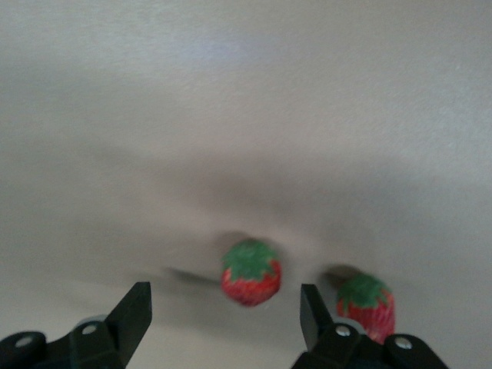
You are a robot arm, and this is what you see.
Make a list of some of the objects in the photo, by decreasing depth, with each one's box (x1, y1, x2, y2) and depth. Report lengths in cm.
red strawberry: [337, 274, 395, 344], 15.3 cm
red strawberry: [221, 239, 281, 307], 14.4 cm

